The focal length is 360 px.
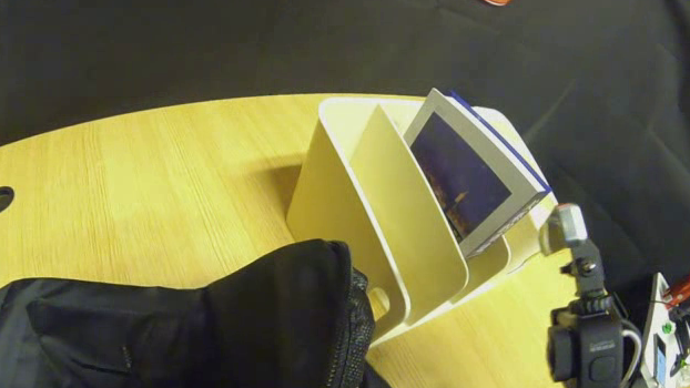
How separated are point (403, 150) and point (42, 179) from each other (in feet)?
1.64

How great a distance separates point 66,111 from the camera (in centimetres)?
43.2

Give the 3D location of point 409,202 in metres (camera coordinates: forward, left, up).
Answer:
(0.375, -0.069, -0.008)

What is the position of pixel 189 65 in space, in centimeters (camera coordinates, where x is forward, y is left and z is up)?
(50.6, 23.5, 25.0)

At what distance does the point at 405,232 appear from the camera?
1.278 feet

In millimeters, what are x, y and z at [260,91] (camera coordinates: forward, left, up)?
(638, 150, 226)

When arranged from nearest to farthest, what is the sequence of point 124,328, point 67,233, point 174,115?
point 124,328 < point 67,233 < point 174,115

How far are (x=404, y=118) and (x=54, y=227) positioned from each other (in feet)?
1.53

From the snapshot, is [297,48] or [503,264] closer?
[503,264]

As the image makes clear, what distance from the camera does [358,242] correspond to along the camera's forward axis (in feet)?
1.04

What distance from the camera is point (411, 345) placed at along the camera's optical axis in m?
0.40

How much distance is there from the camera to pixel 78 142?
45.7 cm

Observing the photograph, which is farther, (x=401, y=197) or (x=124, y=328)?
(x=401, y=197)

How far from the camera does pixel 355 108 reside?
0.38 metres

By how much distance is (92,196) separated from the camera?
0.40 metres

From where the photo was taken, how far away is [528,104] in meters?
0.81

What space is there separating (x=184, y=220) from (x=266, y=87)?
351 mm

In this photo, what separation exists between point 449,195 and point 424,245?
0.217 ft

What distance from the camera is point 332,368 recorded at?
111 mm

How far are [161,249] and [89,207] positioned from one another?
133 mm

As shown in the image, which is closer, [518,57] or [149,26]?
[149,26]

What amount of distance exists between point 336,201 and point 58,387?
1.113 feet

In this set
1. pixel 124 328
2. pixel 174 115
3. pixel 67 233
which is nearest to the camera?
pixel 124 328
